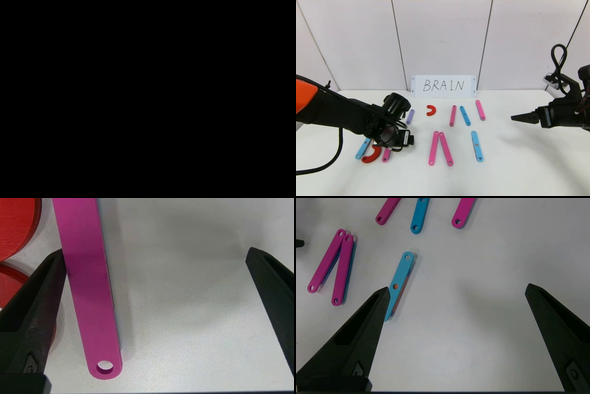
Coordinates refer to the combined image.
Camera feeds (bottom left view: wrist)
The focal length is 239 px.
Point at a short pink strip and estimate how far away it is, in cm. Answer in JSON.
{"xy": [84, 260], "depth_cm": 11.7}
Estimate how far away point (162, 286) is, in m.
0.133
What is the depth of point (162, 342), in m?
0.144
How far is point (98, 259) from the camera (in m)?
0.117
